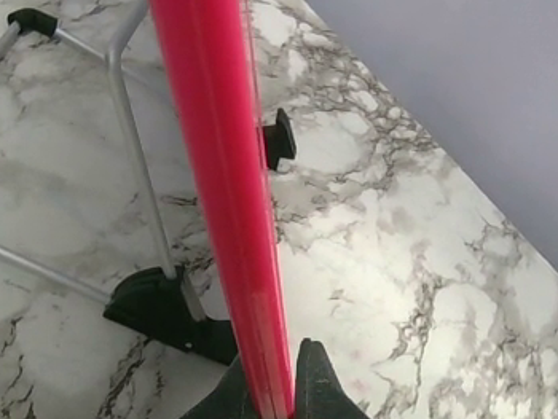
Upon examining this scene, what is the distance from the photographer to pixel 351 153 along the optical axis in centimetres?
46.9

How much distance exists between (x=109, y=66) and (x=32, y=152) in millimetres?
75

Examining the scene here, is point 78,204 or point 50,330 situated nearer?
point 50,330

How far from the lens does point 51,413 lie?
23.7 centimetres

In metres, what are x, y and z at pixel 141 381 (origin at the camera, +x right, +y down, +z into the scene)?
(-0.059, 0.074, 0.266)

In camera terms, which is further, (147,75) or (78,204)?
(147,75)

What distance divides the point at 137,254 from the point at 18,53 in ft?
0.412

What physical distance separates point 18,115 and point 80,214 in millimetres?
59

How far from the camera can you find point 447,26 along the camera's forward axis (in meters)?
0.552

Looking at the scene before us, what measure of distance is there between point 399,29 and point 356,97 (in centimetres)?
9.6

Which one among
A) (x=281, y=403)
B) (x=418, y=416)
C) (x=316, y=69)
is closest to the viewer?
(x=281, y=403)

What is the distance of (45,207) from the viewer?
29.2 centimetres

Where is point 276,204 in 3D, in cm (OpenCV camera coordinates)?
(-0.1, -0.2, 38.6)

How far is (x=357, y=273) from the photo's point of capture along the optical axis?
39.1 centimetres

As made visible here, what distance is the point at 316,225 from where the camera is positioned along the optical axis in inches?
15.60

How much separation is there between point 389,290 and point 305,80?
18.3 centimetres

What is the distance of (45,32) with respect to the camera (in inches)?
14.09

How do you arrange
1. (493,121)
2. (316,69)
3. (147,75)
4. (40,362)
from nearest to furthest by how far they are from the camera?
(40,362), (147,75), (316,69), (493,121)

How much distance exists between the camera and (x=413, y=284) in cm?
41.8

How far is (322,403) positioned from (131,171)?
0.254 metres

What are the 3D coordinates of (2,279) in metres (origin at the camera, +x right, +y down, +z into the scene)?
(-0.113, 0.029, 0.259)

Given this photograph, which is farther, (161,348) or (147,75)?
(147,75)

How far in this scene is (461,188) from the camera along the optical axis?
1.769ft
